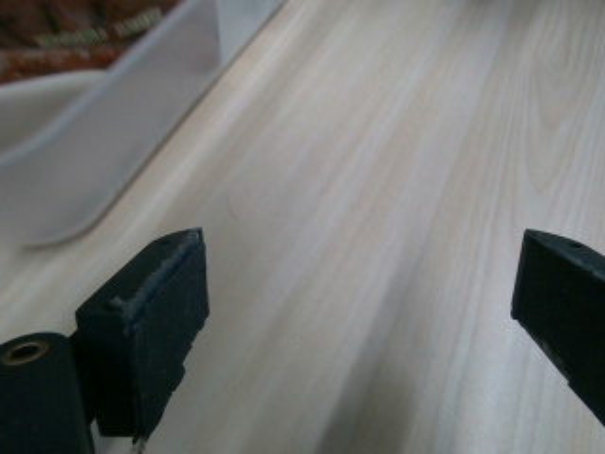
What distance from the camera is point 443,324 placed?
13.9 centimetres

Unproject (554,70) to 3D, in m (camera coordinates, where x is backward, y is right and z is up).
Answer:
(-0.220, 0.141, 0.087)

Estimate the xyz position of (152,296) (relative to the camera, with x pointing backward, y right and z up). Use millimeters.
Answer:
(-70, -25, -11)

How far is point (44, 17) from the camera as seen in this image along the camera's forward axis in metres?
0.15

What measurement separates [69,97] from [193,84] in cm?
5.5

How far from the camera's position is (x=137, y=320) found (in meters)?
0.07

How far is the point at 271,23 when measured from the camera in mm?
224

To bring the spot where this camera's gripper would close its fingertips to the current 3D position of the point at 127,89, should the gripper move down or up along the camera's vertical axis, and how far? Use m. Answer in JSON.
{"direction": "up", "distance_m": 0.049}

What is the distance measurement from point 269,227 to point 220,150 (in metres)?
0.04

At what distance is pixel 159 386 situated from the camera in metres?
0.07

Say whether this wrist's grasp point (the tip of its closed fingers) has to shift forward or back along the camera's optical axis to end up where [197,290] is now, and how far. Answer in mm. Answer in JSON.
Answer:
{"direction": "back", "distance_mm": 26}

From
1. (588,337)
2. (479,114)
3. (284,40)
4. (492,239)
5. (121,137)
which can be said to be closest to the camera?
(588,337)

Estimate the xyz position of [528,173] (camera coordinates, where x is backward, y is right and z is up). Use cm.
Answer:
(-17.8, 10.1, 2.4)

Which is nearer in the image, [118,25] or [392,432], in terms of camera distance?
[392,432]

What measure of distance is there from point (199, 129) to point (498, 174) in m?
0.13

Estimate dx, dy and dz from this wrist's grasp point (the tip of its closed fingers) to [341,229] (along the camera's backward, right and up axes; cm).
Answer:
(-4.4, -0.1, 0.6)

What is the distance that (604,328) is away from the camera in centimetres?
6.6

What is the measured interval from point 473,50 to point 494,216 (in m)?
0.11

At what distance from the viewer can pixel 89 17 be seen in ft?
0.51

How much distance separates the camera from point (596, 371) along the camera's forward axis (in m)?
0.07

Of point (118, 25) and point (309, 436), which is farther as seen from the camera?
point (118, 25)

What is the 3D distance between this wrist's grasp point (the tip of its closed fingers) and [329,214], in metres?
0.05

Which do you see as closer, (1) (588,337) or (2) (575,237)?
(1) (588,337)

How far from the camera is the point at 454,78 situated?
0.21m

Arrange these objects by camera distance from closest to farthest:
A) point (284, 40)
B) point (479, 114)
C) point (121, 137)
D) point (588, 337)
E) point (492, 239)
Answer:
point (588, 337) < point (121, 137) < point (492, 239) < point (479, 114) < point (284, 40)

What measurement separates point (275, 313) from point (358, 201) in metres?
0.06

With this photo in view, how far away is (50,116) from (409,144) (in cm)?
15.2
